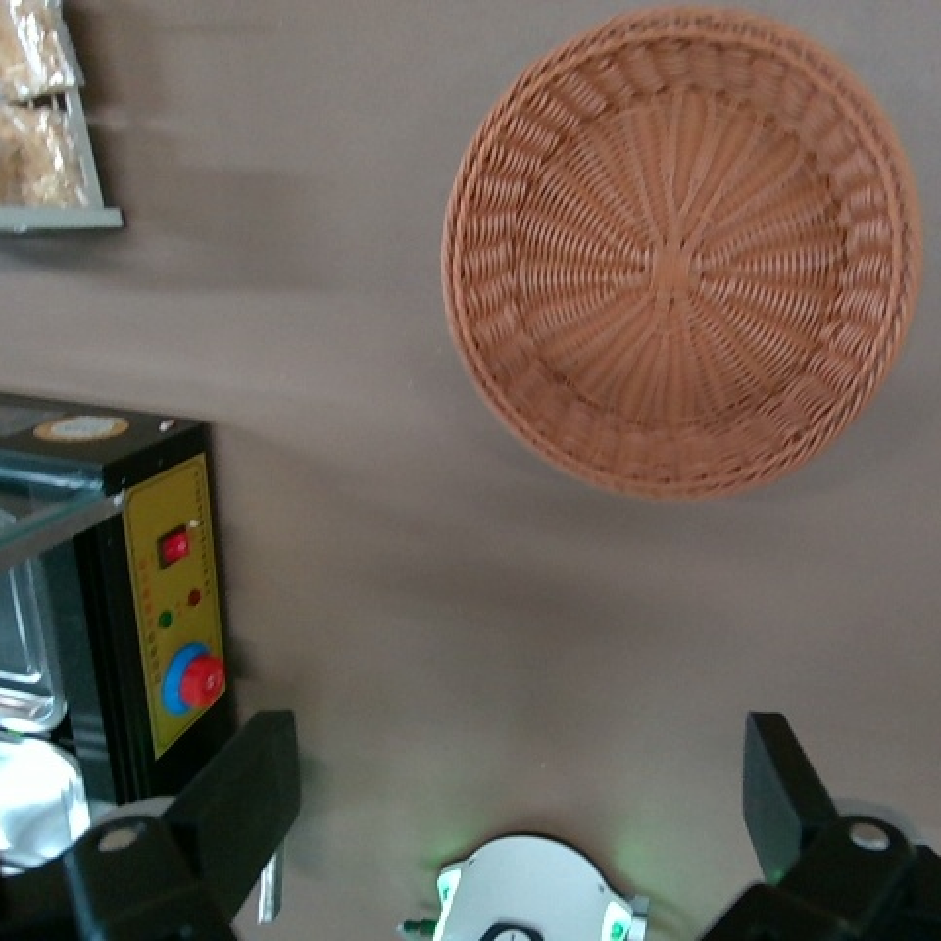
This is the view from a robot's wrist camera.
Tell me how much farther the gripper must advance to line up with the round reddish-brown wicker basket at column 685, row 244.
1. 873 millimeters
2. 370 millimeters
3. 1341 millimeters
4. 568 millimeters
2
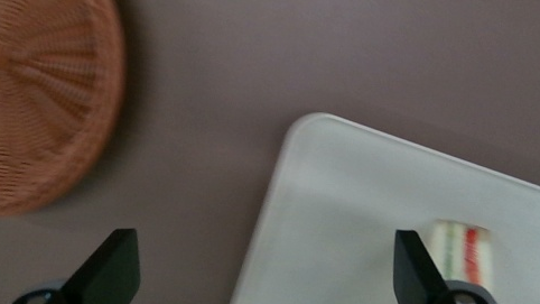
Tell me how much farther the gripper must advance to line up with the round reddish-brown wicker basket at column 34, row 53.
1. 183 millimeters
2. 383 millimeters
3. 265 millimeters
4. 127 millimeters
3
